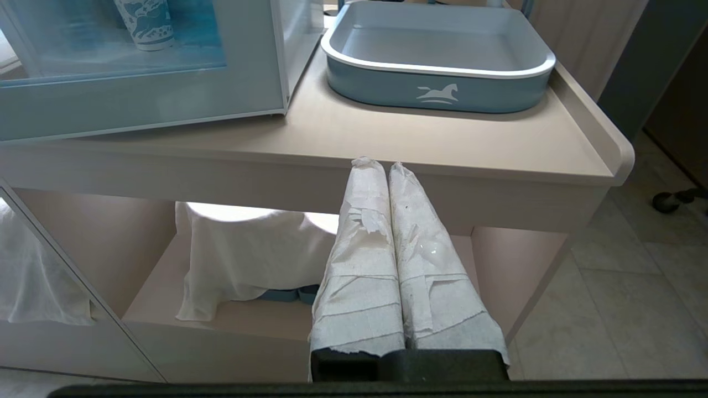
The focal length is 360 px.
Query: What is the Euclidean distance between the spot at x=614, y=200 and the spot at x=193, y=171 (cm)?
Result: Straight line: 184.1 cm.
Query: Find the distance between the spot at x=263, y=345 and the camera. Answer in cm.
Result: About 79.8 cm from the camera.
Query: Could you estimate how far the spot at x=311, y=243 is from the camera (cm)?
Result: Maybe 68.6 cm.
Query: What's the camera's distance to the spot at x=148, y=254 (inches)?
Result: It's roughly 33.9 in from the lens.
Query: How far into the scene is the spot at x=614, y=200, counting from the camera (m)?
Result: The camera is 1.644 m from the spot at x=614, y=200.
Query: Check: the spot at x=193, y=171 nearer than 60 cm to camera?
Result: Yep.
